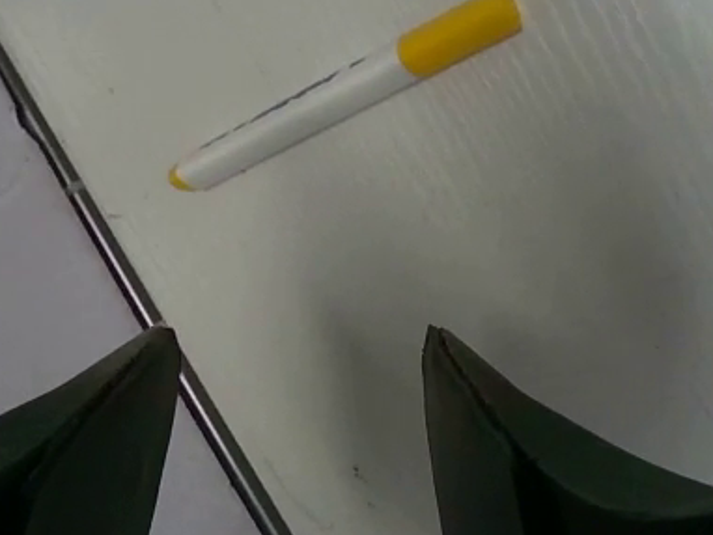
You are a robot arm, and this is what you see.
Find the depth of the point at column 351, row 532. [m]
Approximately 0.259 meters.
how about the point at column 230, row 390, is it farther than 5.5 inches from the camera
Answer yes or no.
Yes.
